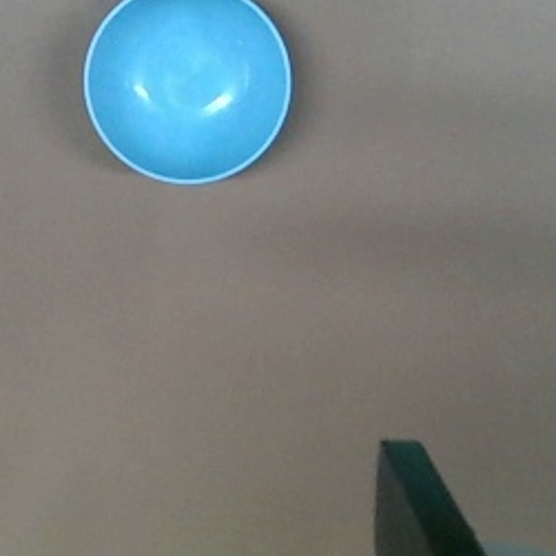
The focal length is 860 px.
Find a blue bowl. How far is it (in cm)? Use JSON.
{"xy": [184, 65], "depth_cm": 61.2}
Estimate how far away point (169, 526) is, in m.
0.694
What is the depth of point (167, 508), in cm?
69.0
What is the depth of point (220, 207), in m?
0.637
